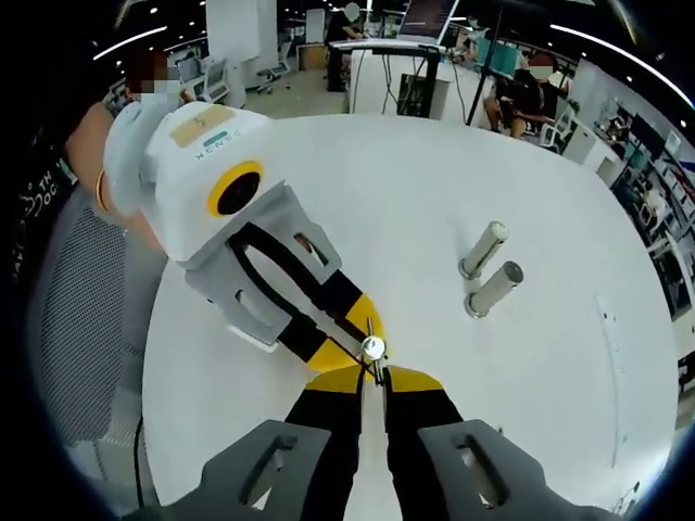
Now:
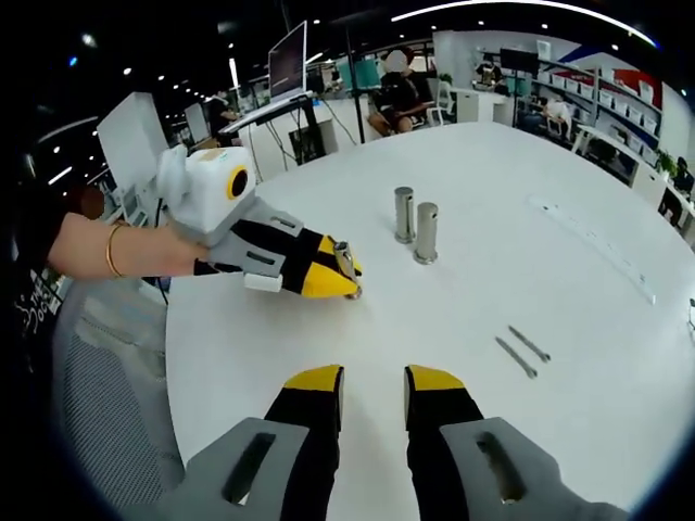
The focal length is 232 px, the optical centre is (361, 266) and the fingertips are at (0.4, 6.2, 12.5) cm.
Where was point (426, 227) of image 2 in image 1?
[498, 288]
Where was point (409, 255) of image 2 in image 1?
[462, 296]
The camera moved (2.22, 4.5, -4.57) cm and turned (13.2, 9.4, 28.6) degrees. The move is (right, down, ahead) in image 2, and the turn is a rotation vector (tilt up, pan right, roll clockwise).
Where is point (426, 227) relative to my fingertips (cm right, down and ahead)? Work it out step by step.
Same point in image 1: (498, 288)
Lens distortion: noticeable, but triangulation still works here
Corrected for the turn = (498, 288) rotated by (-13.2, -9.4, -28.6) degrees = (461, 281)
Parallax in y = 281 - 227 = 54 px
Pixels from centre = 281 - 266 = 15 px
Depth = (focal length · move down - pixels from centre · move ahead) / parallax = (232 · 4.5 - 15 · (-4.57)) / 54 = (1044 - (-68.55)) / 54 = 1112.55 / 54 = 20.6 cm
Right of the camera ≈ 5.9 cm
Down from the camera ≈ -3.6 cm
From the fingertips = (right, down, depth) - fingertips = (5.9, -3.6, 20.6) - (0.4, 6.2, 12.5) = (5.5, -9.8, 8.1) cm
If I closed now, would that point be between the fingertips? no
